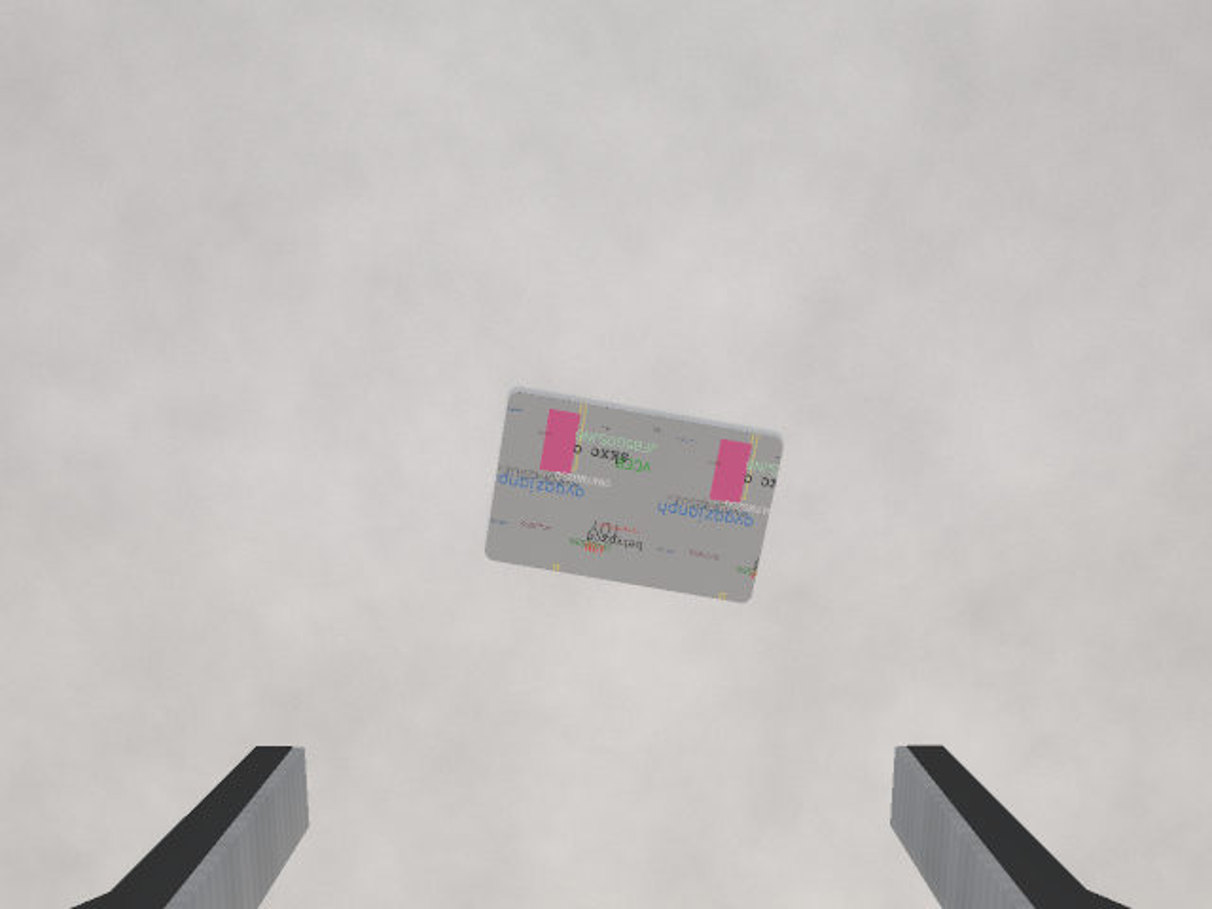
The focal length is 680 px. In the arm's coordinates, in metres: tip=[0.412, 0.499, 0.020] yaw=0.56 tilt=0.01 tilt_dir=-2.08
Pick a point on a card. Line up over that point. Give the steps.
Card: at (631, 497)
Spot straight below the gripper: (605, 581)
Offset right in the picture ≈ 0.008 m
Offset up in the picture ≈ 0.027 m
Picture right, in the arm's axes = (cos(yaw), sin(yaw)) = (cos(0.56), sin(0.56)) = (0.847, 0.531)
Picture up, in the arm's axes = (-sin(yaw), cos(yaw)) = (-0.531, 0.847)
Move = offset right × picture right + offset up × picture up = 0.008 × (0.847, 0.531) + 0.027 × (-0.531, 0.847) = (-0.008, 0.027) m
New position = tip + move = (0.412, 0.499) + (-0.008, 0.027) = (0.404, 0.526) m
Length of the move = √((-0.008)² + 0.027²) = 0.028 m
Lined up before moving (within 0.02 m)? 0.028 ≥ 0.02, so no
